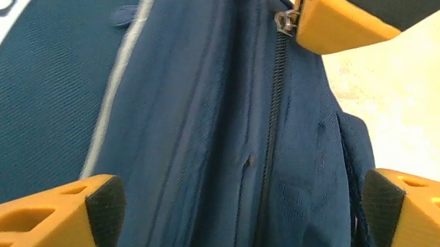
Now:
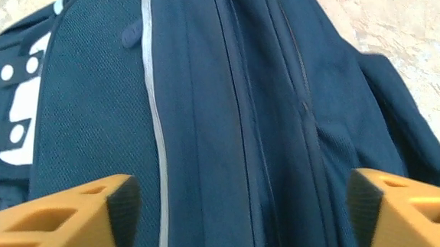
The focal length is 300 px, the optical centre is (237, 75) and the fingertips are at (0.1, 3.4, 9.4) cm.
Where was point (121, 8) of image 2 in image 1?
out of view
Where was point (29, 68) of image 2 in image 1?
out of view
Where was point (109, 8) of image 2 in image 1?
out of view
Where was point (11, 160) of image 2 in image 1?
out of view
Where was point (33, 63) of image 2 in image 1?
[5, 0]
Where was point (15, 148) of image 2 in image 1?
out of view
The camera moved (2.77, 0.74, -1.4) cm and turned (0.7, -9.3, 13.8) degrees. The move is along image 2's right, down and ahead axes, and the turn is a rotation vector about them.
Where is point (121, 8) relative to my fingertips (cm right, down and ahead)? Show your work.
Same point in image 1: out of view, so can't triangulate
Depth ≈ 20.3 cm
Right of the camera ≈ -8.0 cm
Down from the camera ≈ -4.6 cm
Offset = (right, down, depth) - fingertips = (-8.0, -4.6, 20.3) - (0.1, 3.4, 9.4) = (-8.1, -8.0, 10.9) cm
Between the fingers? no
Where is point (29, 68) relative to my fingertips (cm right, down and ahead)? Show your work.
Same point in image 1: out of view, so can't triangulate
Depth ≈ 26.7 cm
Right of the camera ≈ -18.9 cm
Down from the camera ≈ -0.6 cm
Offset = (right, down, depth) - fingertips = (-18.9, -0.6, 26.7) - (0.1, 3.4, 9.4) = (-19.0, -4.0, 17.3) cm
Between the fingers? no
